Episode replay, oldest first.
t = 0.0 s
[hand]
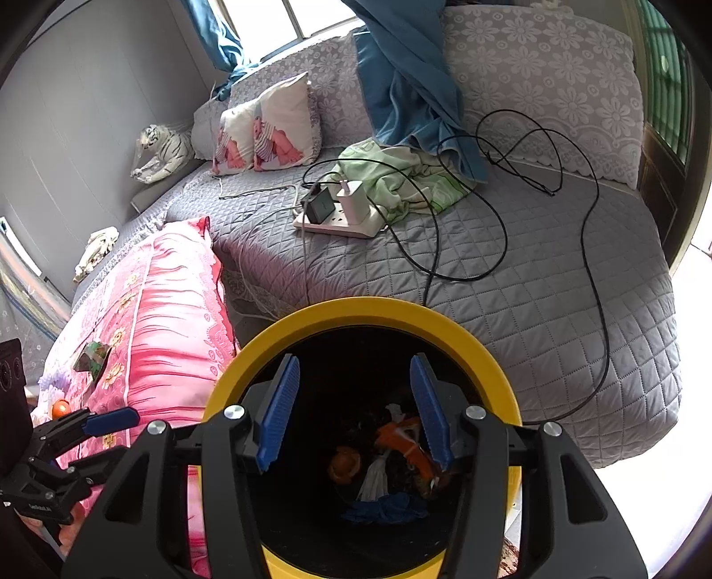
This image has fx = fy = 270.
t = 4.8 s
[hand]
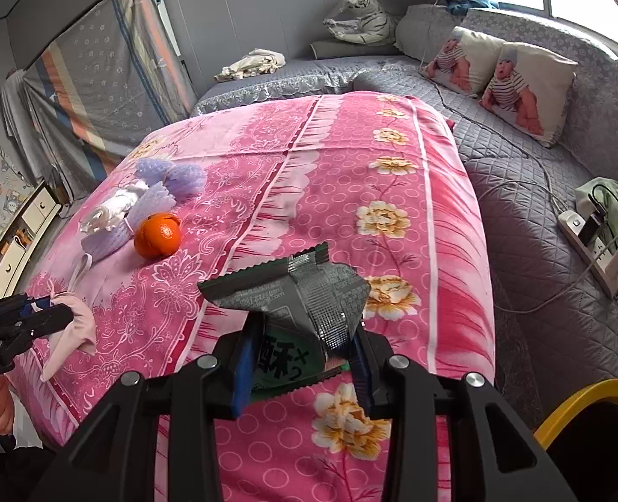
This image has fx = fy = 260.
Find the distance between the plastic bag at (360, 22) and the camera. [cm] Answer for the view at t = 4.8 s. 145.5 cm
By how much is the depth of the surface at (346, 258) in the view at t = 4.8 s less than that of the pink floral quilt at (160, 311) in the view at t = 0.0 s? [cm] 13.3 cm
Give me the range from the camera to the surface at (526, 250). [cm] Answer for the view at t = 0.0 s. 36.5 cm
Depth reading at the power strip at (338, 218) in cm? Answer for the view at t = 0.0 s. 51.7 cm
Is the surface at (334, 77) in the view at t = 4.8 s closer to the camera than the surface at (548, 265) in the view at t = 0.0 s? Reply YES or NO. NO
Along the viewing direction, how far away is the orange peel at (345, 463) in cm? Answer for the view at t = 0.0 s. 35.8 cm
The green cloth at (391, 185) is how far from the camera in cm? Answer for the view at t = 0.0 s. 50.5 cm
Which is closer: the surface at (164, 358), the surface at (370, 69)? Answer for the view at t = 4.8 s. The surface at (164, 358)
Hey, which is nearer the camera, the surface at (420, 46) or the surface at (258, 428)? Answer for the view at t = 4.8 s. The surface at (258, 428)
